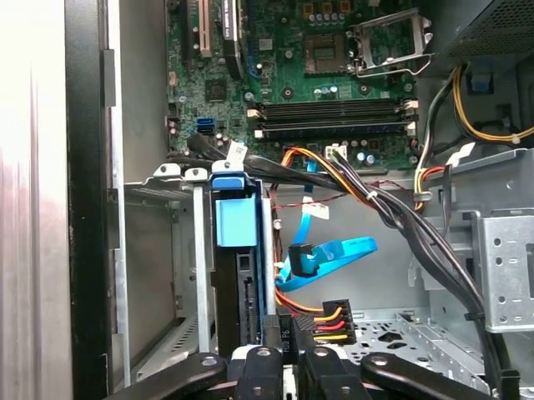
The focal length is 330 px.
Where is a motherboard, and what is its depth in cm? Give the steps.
Location: (264, 77)
Opposite edges: (168, 86), (415, 86)
Size in pixels = 415 - 168 = 247 px
Physical size: about 24.4 cm
Depth = focal length * physical size / size in pixels = 330 * 24.4 / 247 = 32.6 cm
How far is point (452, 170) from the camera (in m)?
0.253
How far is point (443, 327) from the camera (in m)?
0.295
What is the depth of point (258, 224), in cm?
18.8
